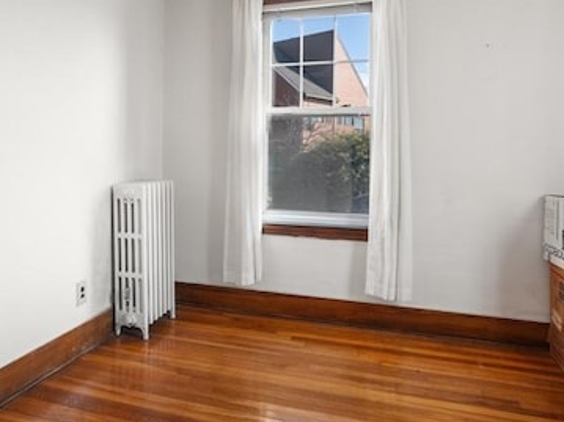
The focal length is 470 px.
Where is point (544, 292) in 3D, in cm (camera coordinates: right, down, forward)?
(149, 46, 307)

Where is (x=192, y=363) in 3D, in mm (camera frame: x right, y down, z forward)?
(-491, 811, 2564)

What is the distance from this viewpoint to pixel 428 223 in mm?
3161

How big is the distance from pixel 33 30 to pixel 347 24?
6.63 ft

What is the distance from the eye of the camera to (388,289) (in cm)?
313

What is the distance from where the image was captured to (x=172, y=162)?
3.46 meters

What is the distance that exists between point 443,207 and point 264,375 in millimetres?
1526

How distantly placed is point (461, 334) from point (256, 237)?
138 cm

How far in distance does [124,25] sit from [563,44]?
103 inches

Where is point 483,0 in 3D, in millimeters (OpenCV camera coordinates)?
(1184, -1270, 2960)

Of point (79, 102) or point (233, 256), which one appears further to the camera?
point (233, 256)

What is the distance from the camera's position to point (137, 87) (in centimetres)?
306

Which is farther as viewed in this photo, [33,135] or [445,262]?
[445,262]

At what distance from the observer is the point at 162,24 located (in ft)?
11.0

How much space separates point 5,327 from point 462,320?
8.52 feet

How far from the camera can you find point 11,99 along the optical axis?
6.46 feet

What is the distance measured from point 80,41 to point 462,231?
254 centimetres

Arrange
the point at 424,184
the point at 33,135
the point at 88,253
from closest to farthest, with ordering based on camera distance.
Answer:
the point at 33,135 → the point at 88,253 → the point at 424,184

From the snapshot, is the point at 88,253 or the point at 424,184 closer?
the point at 88,253

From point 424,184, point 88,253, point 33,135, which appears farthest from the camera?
point 424,184

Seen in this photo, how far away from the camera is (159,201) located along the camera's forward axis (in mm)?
2946

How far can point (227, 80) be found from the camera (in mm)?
3332

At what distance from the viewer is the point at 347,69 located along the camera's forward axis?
3229mm
